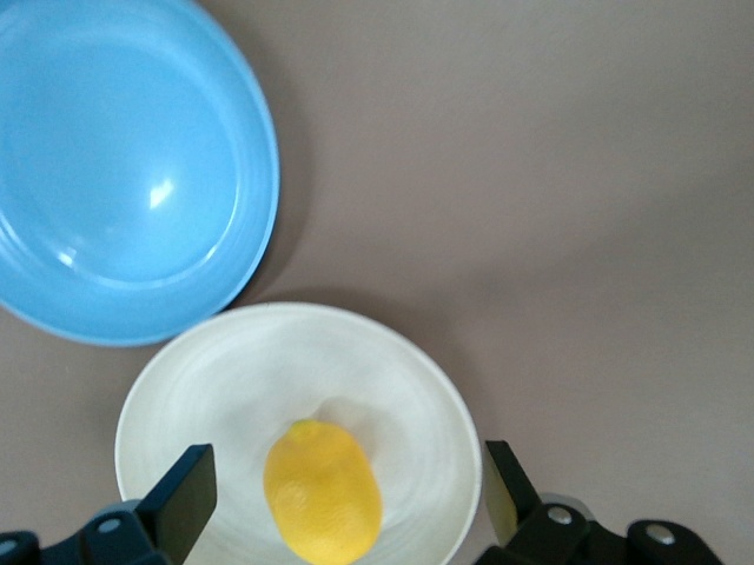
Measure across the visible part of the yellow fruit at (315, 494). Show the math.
Actual span ≈ 5.8 cm
Edges: (272, 512), (371, 473)
Apparent span = √((371 − 272)² + (512 − 473)²) = 106 px
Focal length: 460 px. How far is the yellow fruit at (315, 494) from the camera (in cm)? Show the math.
Distance = focal length × actual span / apparent span = 460 × 5.8 / 106 = 25.2 cm
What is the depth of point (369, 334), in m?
0.257
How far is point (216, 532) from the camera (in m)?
0.304
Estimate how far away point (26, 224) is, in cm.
26.1
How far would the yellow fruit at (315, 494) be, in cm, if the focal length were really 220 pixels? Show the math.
Distance = focal length × actual span / apparent span = 220 × 5.8 / 106 = 12.0 cm
